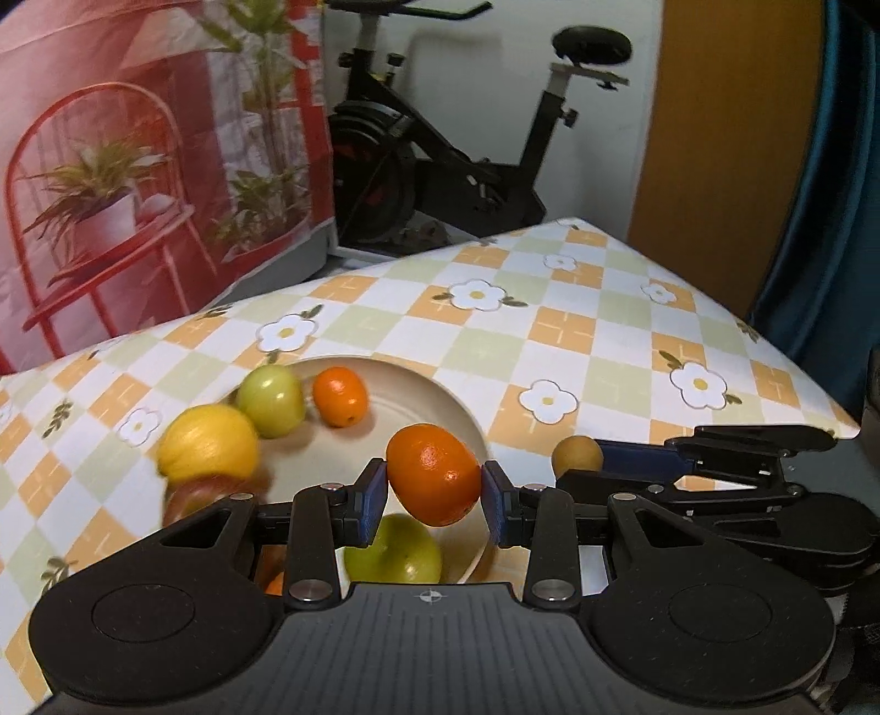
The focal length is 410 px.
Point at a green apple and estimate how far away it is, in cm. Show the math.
Pixel: (270, 393)
Edge pixels: (250, 372), (296, 427)
Apparent span = √((296 − 250)² + (427 − 372)²) = 72 px
Physical span ≈ 4.5 cm
Distance from the camera = focal length × physical span / apparent span = 410 × 4.5 / 72 = 25.6 cm
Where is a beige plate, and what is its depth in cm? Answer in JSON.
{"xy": [316, 455], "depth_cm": 25.3}
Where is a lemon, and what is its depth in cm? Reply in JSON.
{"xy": [209, 438], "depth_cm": 19.9}
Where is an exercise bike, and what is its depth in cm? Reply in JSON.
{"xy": [380, 182], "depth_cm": 120.5}
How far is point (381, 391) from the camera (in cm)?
28.1
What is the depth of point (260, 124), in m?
0.84
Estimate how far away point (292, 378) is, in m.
0.25
